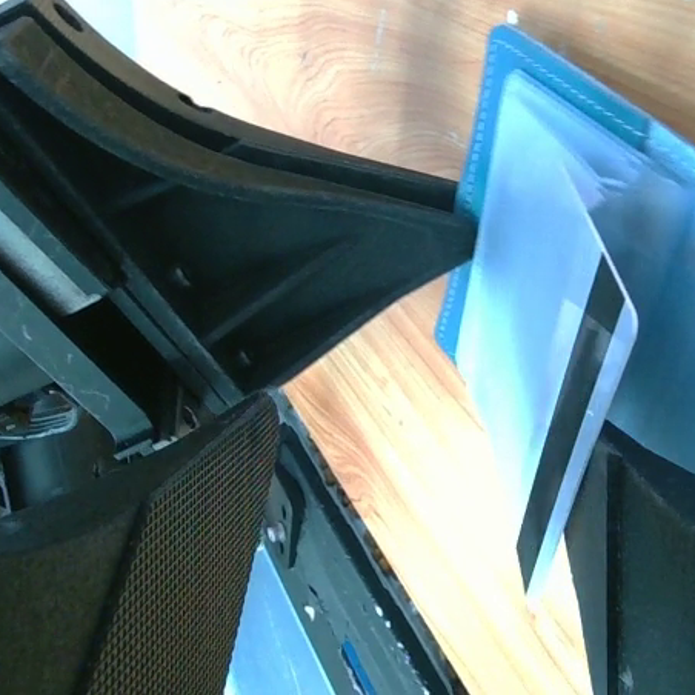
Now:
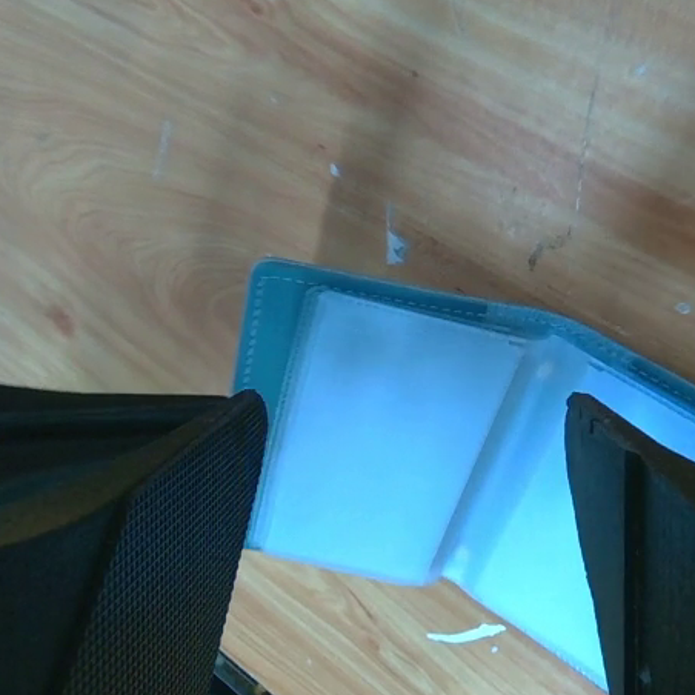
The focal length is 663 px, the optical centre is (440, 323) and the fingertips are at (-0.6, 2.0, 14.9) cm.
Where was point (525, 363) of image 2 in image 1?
[683, 239]
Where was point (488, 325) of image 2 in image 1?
[649, 160]
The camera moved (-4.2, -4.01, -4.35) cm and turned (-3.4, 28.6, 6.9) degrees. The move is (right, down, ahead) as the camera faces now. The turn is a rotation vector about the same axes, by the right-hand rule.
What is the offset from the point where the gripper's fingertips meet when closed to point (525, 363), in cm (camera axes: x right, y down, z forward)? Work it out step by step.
In image 1: (683, 239)
Lens distortion: small
Corrected for the turn = (683, 239) rotated by (3.4, -28.6, -6.9) degrees = (329, 195)
Parallax in x = 329 - 525 = -196 px
Pixels from centre = 329 - 440 = -111 px
Depth = (focal length × move right - pixels from centre × move ahead) / parallax = (663 × (-4.2) - (-111) × (-4.35)) / (-196) = (-2784.6 - 482.85) / (-196) = -3267.45 / (-196) = 16.7 cm
Right of the camera = (x - centre x) × depth / focal length = (525 - 440) × 16.7 / 663 = 2.1 cm
Down from the camera = (y - centre y) × depth / focal length = (363 - 323) × 16.7 / 663 = 1.0 cm
From the fingertips = (right, down, depth) - fingertips = (2.1, 1.0, 16.7) - (-0.6, 2.0, 14.9) = (2.7, -1.0, 1.8) cm
Is that point where the fingertips would close? no
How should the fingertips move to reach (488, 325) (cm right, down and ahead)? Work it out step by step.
In image 1: (649, 160)
Lens distortion: small
Corrected for the turn = (649, 160) rotated by (3.4, -28.6, -6.9) degrees = (288, 117)
Parallax in y = 117 - 325 = -208 px
Pixels from centre = 117 - 323 = -206 px
Depth = (focal length × move down - pixels from centre × move ahead) / parallax = (663 × (-4.01) - (-206) × (-4.35)) / (-208) = (-2658.63 - 896.1) / (-208) = -3554.73 / (-208) = 17.1 cm
Right of the camera = (x - centre x) × depth / focal length = (488 - 440) × 17.1 / 663 = 1.2 cm
Down from the camera = (y - centre y) × depth / focal length = (325 - 323) × 17.1 / 663 = 0.1 cm
From the fingertips = (right, down, depth) - fingertips = (1.2, 0.1, 17.1) - (-0.6, 2.0, 14.9) = (1.8, -1.9, 2.2) cm
Is that point where the fingertips would close? no
